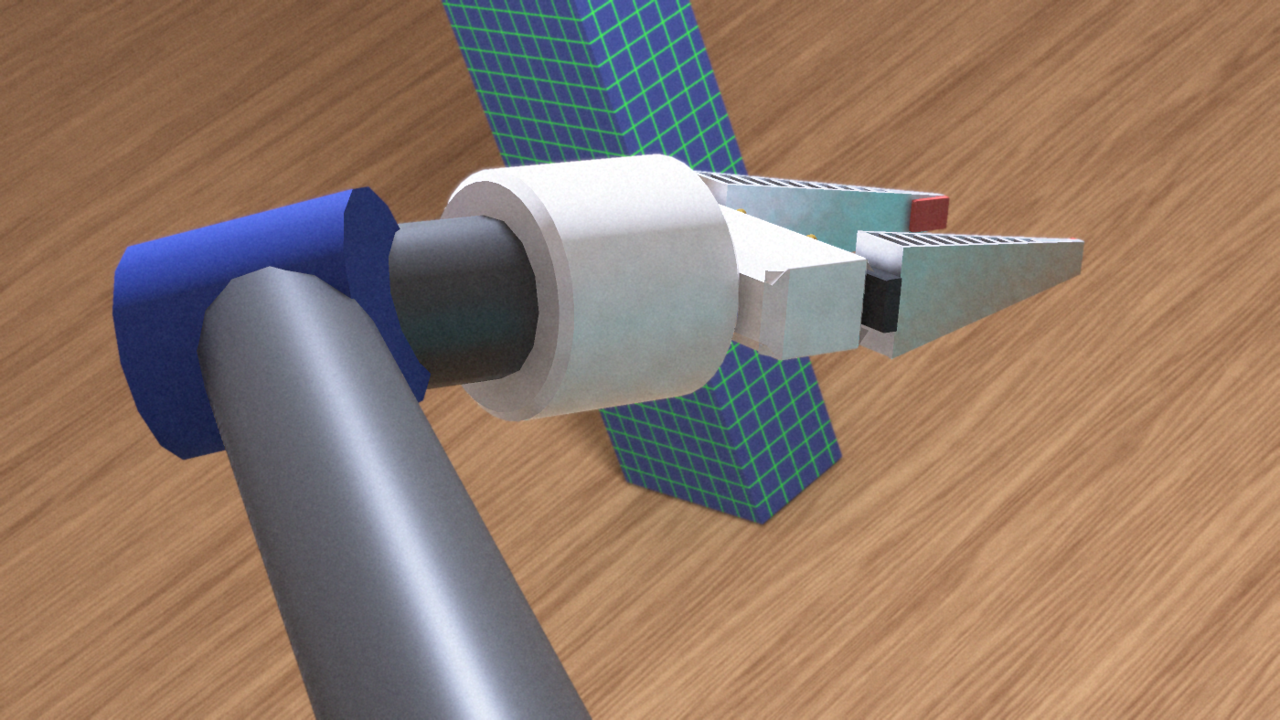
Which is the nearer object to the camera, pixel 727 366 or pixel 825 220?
pixel 825 220

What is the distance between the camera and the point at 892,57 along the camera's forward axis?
3.091m

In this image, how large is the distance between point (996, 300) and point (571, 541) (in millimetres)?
1608

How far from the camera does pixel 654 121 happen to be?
2165mm

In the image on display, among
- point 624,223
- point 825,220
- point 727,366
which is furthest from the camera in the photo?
point 727,366

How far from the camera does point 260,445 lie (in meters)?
0.597

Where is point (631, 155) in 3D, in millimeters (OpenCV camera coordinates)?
(-7, -165, 2155)

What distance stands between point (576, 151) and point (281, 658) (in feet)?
1.808

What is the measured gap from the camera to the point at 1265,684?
1942 mm

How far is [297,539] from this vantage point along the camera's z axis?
1.788ft

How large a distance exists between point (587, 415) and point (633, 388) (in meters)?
1.836

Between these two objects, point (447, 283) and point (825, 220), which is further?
point (825, 220)

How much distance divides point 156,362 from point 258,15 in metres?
3.308

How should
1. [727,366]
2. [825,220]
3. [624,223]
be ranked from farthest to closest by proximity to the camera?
[727,366] > [825,220] > [624,223]

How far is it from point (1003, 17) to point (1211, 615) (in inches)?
47.66

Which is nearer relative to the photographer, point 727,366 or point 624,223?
point 624,223

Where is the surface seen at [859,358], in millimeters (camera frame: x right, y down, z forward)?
(208, -1, 2526)

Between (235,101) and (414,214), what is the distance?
2.021 ft

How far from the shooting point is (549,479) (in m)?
2.517

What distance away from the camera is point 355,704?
1.560 ft

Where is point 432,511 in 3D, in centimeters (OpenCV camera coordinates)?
(-4.2, 3.0, 53.5)

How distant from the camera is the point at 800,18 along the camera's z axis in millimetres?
3274

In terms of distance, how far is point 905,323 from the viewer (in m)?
0.790
